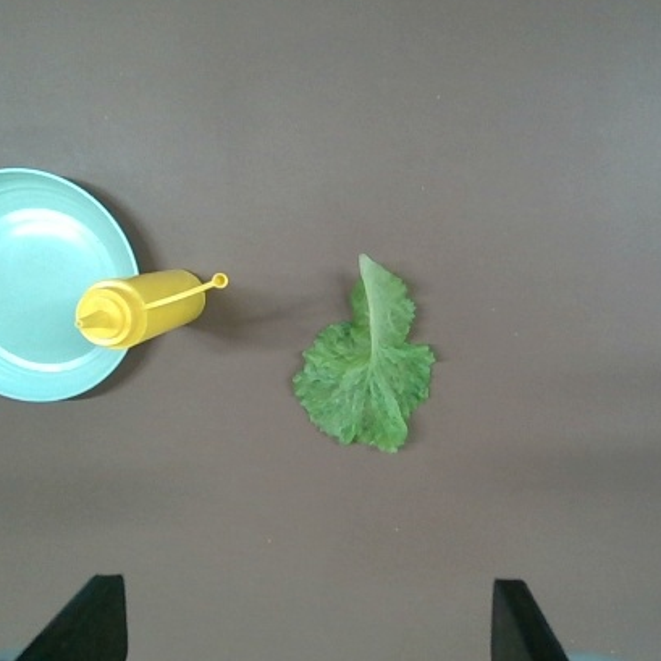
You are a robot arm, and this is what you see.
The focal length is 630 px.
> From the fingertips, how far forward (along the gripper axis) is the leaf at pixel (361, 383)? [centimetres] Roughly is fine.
39
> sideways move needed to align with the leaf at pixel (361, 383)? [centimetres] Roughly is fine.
right: 2
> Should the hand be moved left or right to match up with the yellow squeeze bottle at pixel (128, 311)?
left
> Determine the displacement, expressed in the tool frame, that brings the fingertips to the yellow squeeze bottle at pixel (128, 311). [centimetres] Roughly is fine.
left: 13, up: 7, forward: 25
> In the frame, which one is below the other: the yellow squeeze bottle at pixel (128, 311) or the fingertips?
the fingertips
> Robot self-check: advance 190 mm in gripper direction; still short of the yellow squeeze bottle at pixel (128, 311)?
yes
